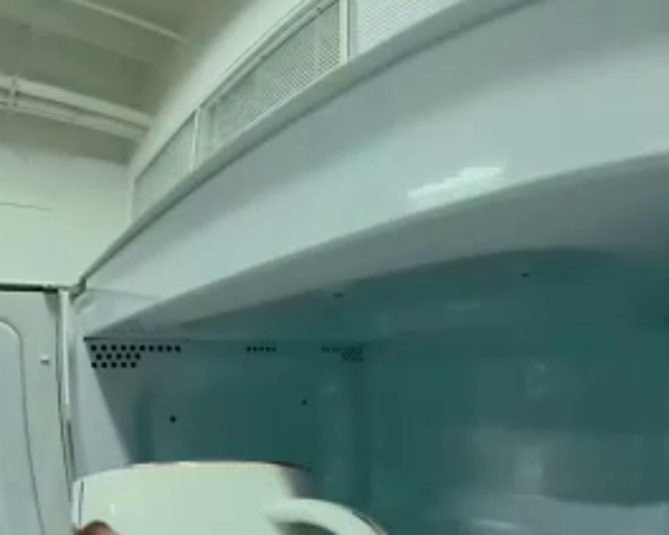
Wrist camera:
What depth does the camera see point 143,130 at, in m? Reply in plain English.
The camera sees point 143,130 at a depth of 2.768m.
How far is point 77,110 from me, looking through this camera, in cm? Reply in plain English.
Point 77,110 appears at a camera distance of 241.9cm.
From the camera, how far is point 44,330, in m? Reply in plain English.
Point 44,330 sits 0.198m from the camera.
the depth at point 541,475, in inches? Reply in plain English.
From the viewpoint of this photo, point 541,475 is 9.9in away.
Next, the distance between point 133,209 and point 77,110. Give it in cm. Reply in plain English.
The direct distance between point 133,209 and point 77,110 works out to 78.9cm.
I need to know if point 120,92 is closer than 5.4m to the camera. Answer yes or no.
yes
